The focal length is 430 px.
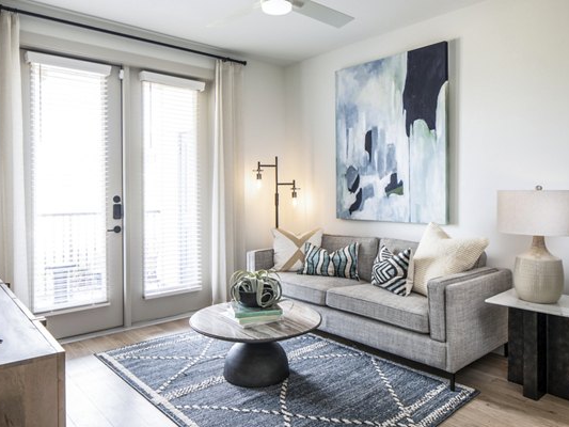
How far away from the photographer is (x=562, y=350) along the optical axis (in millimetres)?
2470

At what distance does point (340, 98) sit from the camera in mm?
4260

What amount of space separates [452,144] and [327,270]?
1.48 meters

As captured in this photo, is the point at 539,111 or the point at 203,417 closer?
the point at 203,417

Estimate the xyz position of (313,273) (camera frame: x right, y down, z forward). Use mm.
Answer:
(257, 536, 3810)

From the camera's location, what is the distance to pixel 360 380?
271cm

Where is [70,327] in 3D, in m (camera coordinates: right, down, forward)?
(-1.78, 0.95, 3.59)

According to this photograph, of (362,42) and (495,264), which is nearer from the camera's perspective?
(495,264)

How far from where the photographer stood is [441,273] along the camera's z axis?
2.99 m

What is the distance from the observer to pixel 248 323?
99.4 inches

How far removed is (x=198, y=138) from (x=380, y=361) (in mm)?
2692

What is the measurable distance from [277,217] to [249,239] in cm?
39

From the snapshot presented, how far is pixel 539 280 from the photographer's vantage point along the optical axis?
252 centimetres

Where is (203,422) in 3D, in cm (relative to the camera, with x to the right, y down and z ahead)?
(-42, 108, 223)

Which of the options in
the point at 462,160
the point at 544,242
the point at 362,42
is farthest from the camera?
the point at 362,42

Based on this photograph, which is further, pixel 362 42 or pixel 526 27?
pixel 362 42

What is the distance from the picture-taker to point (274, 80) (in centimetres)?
484

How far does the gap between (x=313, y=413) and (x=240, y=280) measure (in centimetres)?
87

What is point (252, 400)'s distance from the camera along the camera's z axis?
2.45m

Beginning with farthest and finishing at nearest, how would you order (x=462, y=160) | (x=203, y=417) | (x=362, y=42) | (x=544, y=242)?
(x=362, y=42) > (x=462, y=160) > (x=544, y=242) > (x=203, y=417)

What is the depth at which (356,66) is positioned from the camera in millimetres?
4082

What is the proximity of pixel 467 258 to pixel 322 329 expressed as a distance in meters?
1.20

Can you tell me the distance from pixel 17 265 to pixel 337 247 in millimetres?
2623
